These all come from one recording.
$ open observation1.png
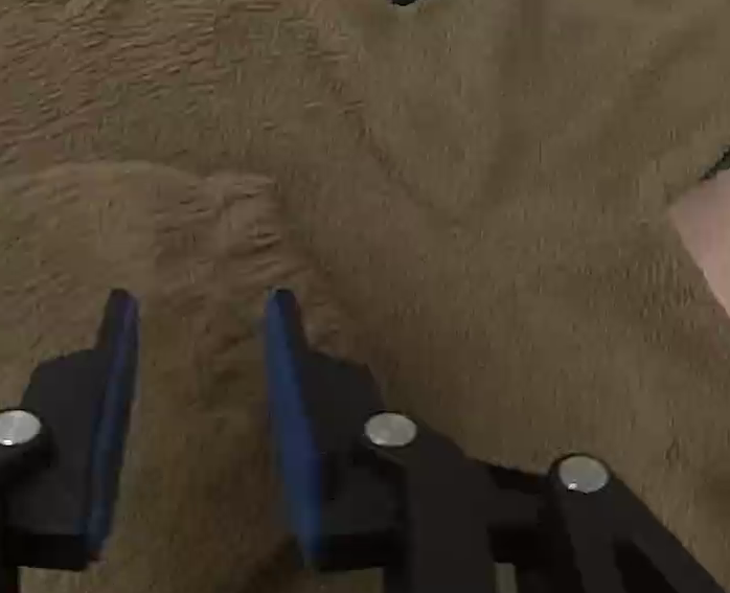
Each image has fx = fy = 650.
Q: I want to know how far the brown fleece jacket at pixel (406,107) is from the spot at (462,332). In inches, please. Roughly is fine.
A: Best guess: 4 inches.
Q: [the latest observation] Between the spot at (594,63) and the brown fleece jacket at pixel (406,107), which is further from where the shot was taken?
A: the spot at (594,63)
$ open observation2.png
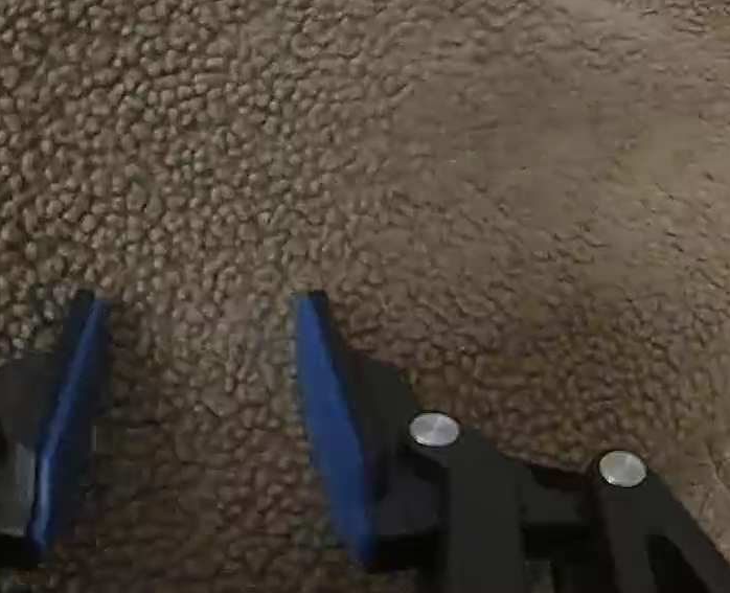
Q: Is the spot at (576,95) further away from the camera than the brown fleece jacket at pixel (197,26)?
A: Yes.
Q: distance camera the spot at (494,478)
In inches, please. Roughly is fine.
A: Estimated at 3 inches.
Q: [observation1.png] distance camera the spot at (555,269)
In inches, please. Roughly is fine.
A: That's 11 inches.
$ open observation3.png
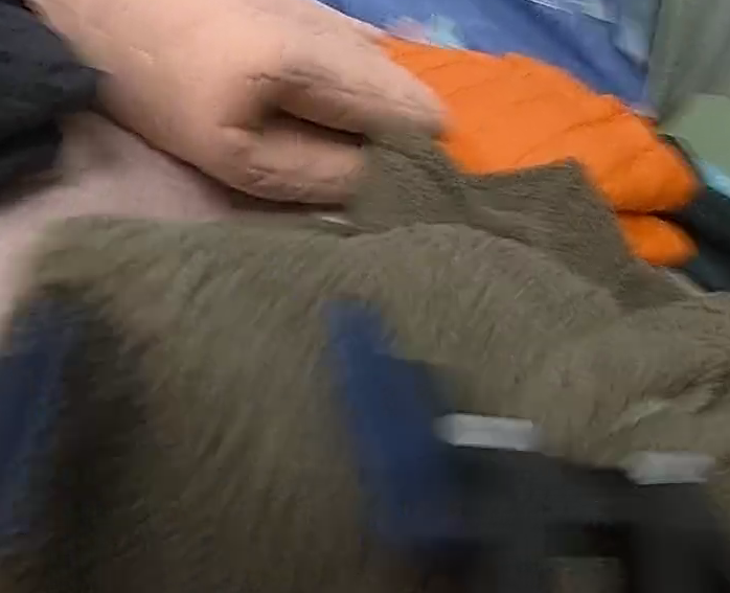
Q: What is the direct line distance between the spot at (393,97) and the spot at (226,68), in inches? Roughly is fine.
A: 5 inches
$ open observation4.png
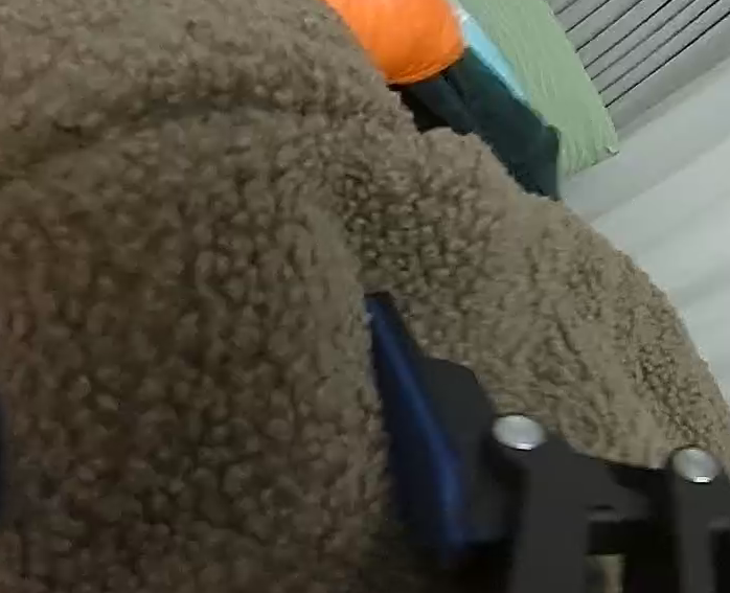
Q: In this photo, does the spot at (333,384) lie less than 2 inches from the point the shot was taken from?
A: No.
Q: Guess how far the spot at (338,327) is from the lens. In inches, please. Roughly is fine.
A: The depth is 3 inches.
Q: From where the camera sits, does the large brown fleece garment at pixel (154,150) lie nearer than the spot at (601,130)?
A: Yes.
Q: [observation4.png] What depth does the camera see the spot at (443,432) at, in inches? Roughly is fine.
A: The camera is 3 inches from the spot at (443,432).
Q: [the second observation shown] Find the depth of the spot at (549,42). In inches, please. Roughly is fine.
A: Roughly 6 inches.
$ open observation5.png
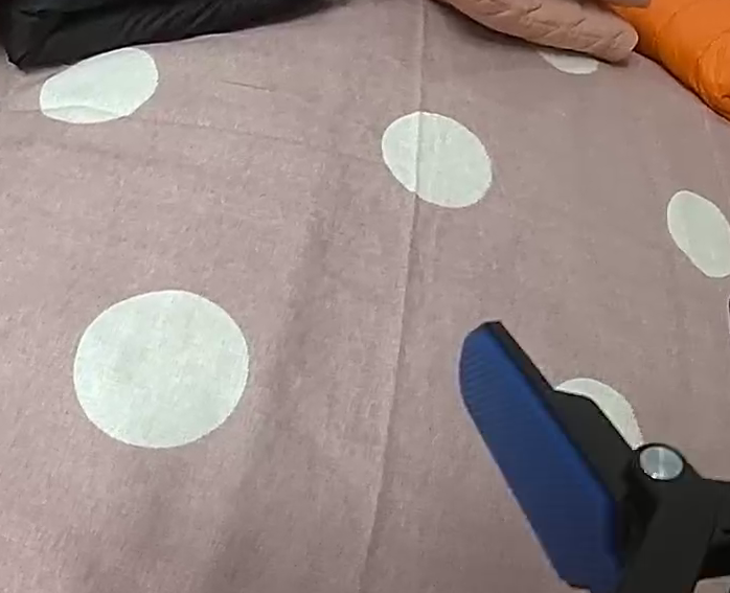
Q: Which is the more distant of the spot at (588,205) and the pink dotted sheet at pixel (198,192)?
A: The farther one is the spot at (588,205).
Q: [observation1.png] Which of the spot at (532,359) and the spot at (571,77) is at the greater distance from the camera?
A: The farther one is the spot at (571,77).
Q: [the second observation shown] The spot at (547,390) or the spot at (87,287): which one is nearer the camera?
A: The spot at (87,287).
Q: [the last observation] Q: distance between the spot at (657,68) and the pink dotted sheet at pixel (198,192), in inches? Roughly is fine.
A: 17 inches or so.
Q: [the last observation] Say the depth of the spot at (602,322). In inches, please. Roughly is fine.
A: 13 inches or so.
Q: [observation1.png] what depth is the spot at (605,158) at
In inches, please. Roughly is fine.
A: Approximately 13 inches.
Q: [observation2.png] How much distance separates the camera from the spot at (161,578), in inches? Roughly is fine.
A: The depth is 4 inches.
